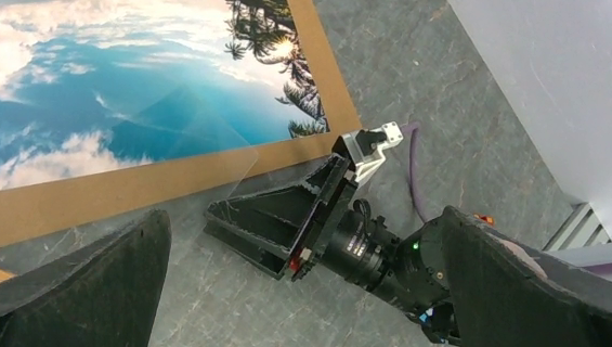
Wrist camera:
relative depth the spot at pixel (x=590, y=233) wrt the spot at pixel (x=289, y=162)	9.5 in.
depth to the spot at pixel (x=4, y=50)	15.6 in.
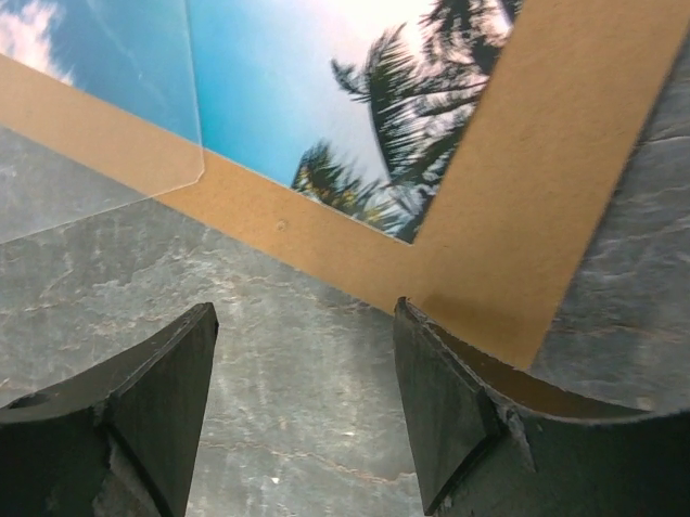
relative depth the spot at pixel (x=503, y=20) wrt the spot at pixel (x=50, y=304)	-4.2 in.
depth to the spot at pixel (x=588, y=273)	5.6 in.
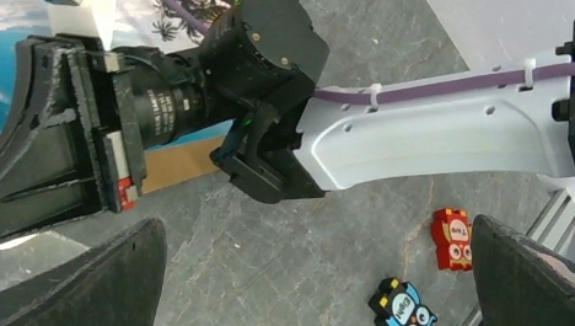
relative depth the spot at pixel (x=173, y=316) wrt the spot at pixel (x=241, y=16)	4.9 in.
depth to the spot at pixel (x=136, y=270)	5.0 in.
